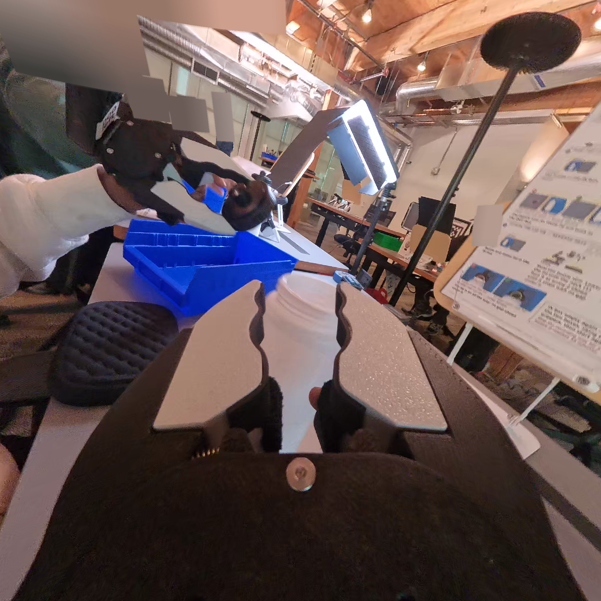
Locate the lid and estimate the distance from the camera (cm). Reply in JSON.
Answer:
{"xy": [247, 205], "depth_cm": 28.3}

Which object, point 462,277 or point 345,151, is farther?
point 345,151

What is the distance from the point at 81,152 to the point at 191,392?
91.2cm

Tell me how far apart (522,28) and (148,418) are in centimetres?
196.1

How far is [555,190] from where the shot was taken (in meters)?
0.430

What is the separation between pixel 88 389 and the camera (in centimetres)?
25.3

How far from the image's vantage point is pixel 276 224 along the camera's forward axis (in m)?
1.258

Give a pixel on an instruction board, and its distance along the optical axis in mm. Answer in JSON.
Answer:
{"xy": [536, 270], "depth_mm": 416}

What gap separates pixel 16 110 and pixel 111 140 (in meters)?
0.688

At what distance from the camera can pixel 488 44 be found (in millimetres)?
1284

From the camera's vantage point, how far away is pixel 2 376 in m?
0.341

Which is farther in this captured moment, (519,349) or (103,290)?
(103,290)

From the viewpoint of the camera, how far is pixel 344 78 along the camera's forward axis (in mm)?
4693

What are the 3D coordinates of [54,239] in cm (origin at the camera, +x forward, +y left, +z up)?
(30.1, 29.4, 7.2)

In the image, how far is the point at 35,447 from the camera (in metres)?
0.213

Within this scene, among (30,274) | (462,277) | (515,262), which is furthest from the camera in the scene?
(462,277)

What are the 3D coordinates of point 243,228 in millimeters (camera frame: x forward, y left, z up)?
(292, 67, 84)

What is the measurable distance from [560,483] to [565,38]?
5.837 feet

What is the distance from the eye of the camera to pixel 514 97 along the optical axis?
151.46 inches

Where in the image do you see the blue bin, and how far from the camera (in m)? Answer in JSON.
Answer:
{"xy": [208, 270], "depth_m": 0.401}
